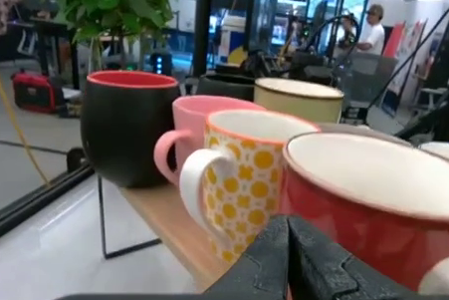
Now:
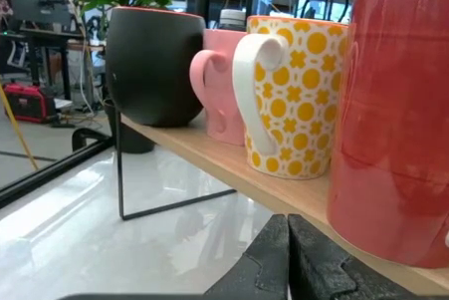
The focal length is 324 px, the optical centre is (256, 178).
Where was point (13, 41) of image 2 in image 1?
[23, 29]
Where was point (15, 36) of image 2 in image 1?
[24, 25]
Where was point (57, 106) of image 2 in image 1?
[65, 96]
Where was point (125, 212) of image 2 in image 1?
[108, 251]
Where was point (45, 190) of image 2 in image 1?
[34, 221]
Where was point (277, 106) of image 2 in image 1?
[228, 209]
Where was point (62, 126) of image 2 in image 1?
[70, 116]
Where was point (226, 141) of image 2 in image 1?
hidden
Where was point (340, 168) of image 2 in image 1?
out of view
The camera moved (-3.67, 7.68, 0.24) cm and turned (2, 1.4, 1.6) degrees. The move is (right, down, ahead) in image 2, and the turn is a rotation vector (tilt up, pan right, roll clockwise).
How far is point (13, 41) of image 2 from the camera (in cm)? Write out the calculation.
Match in image 1: (23, 29)
Lens distortion: small
With the camera's turn undone = (23, 29) rotated by (-2, -1.4, -1.6) degrees = (10, 47)
Shift in y = 47 − 41 = 6 px, too small to triangulate
Depth ≈ 411.8 cm
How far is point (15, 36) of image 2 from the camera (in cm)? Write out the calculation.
Match in image 1: (24, 25)
Lens distortion: small
With the camera's turn undone = (24, 25) rotated by (-2, -1.4, -1.6) degrees = (11, 43)
Shift in y = 43 − 36 = 7 px, too small to triangulate
Depth ≈ 381.0 cm
